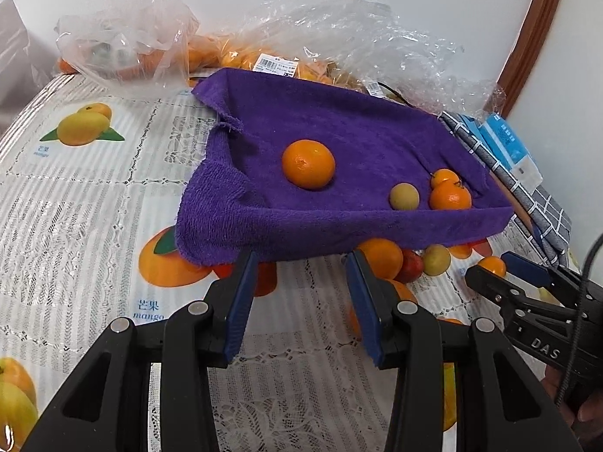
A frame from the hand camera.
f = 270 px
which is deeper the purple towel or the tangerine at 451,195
The tangerine
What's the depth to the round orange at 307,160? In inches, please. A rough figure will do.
8 inches
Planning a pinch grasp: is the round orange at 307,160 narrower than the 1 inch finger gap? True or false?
False
